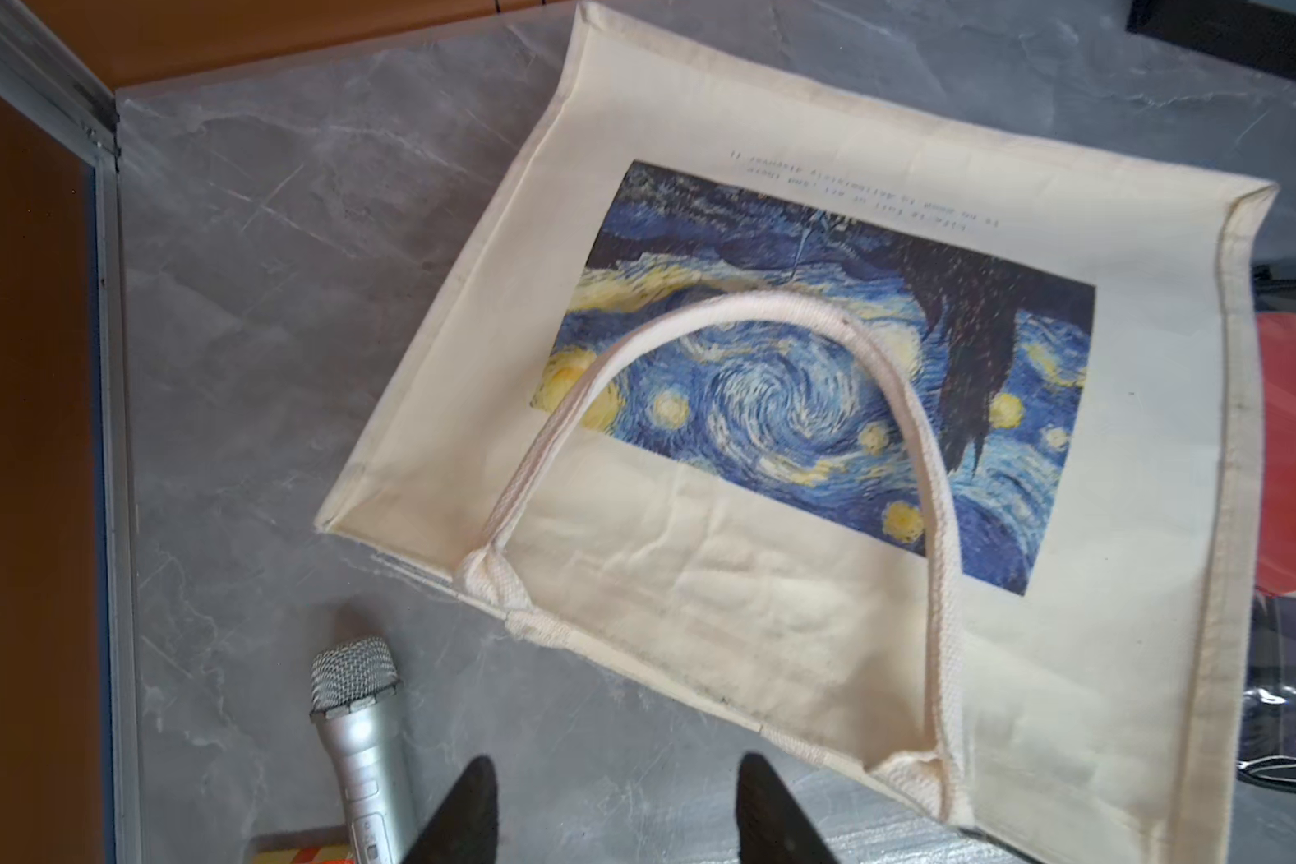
> So how far away from us is the silver microphone @ x=360, y=729 in this picture (mm)?
approx. 299 mm
> Planning a pinch grasp: is the cream canvas bag @ x=787, y=585 narrower than the 610 mm finger gap?
yep
